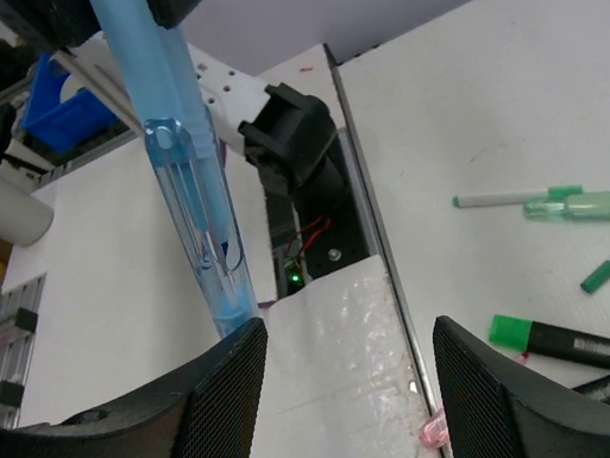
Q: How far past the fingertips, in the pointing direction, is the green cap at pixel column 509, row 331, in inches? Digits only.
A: 4.8
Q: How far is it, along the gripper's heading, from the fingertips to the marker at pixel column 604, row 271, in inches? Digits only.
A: 6.3
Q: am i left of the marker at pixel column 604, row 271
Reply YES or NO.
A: YES
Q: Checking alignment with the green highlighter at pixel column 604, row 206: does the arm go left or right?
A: right
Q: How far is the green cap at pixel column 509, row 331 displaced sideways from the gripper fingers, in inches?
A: 5.2 to the right
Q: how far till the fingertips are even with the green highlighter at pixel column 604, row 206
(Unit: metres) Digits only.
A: 0.220
